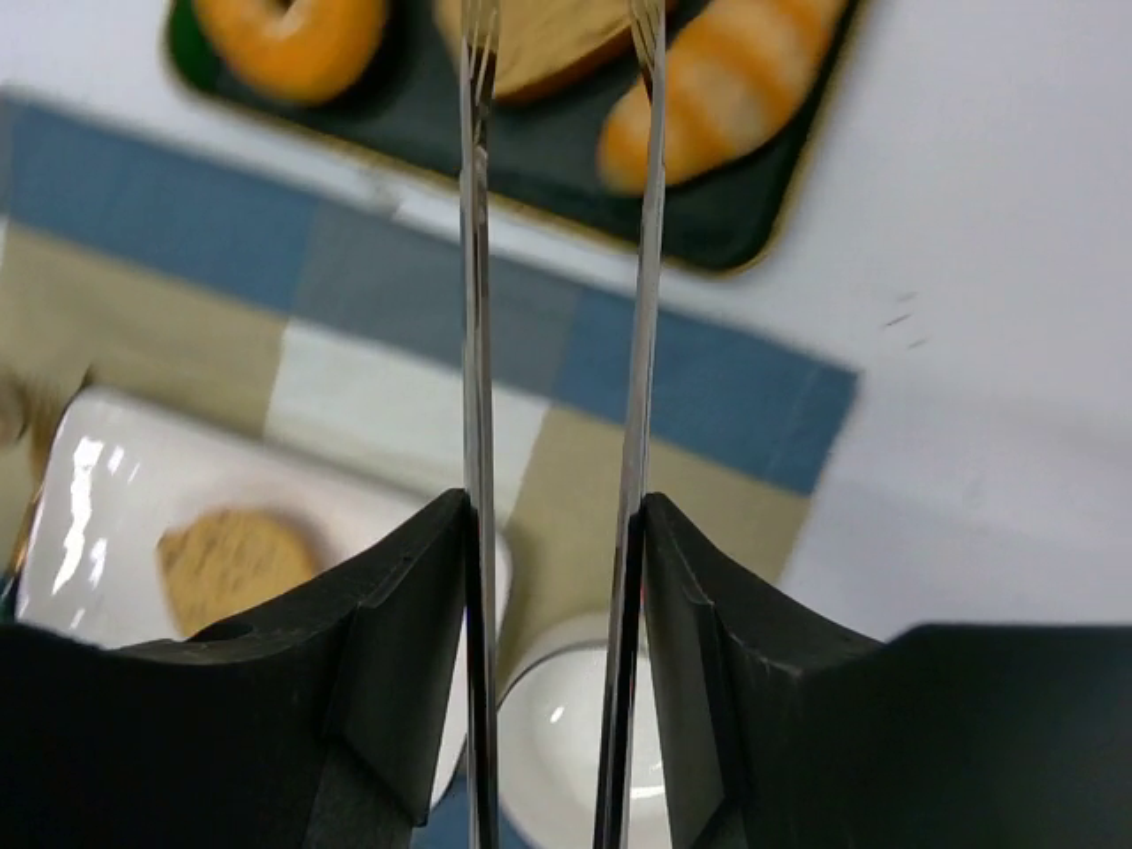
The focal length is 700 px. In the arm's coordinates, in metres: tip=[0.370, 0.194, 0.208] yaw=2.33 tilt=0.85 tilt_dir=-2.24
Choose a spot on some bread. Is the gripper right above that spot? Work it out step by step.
Bread: at (237, 558)
Going straight down, the gripper lands at: (632, 449)
Offset right in the image ≈ -0.190 m
Offset up in the image ≈ -0.054 m
Image right, in the arm's axes = (cos(yaw), sin(yaw)) = (cos(2.33), sin(2.33)) = (-0.688, 0.725)
Image up, in the arm's axes = (-sin(yaw), cos(yaw)) = (-0.725, -0.688)
Move = offset right * image right + offset up * image up = -0.190 * (-0.688, 0.725) + (-0.054) * (-0.725, -0.688) = (0.170, -0.101) m
New position = tip + move = (0.370, 0.194) + (0.170, -0.101) = (0.540, 0.093) m
Length of the move = sqrt(0.170^2 + (-0.101)^2) = 0.198 m
Lined up (within 0.02 m)? 0.198 >= 0.02, so no
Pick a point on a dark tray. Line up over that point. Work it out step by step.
Dark tray: at (398, 114)
Going straight down, the gripper lands at: (632, 449)
Offset right in the image ≈ -0.115 m
Offset up in the image ≈ 0.161 m
Image right, in the arm's axes = (cos(yaw), sin(yaw)) = (cos(2.33), sin(2.33)) = (-0.688, 0.725)
Image up, in the arm's axes = (-sin(yaw), cos(yaw)) = (-0.725, -0.688)
Move = offset right * image right + offset up * image up = -0.115 * (-0.688, 0.725) + 0.161 * (-0.725, -0.688) = (-0.038, -0.194) m
New position = tip + move = (0.370, 0.194) + (-0.038, -0.194) = (0.332, 0.000) m
Length of the move = sqrt((-0.038)^2 + (-0.194)^2) = 0.198 m
Lined up before the move (within 0.02 m)? 0.198 >= 0.02, so no
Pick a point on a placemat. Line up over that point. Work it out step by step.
Placemat: at (280, 313)
Going straight down, the gripper lands at: (632, 449)
Offset right in the image ≈ -0.177 m
Offset up in the image ≈ 0.066 m
Image right, in the arm's axes = (cos(yaw), sin(yaw)) = (cos(2.33), sin(2.33)) = (-0.688, 0.725)
Image up, in the arm's axes = (-sin(yaw), cos(yaw)) = (-0.725, -0.688)
Move = offset right * image right + offset up * image up = -0.177 * (-0.688, 0.725) + 0.066 * (-0.725, -0.688) = (0.074, -0.174) m
New position = tip + move = (0.370, 0.194) + (0.074, -0.174) = (0.444, 0.020) m
Length of the move = sqrt(0.074^2 + (-0.174)^2) = 0.189 m
Lined up before the move (within 0.02 m)? 0.189 >= 0.02, so no
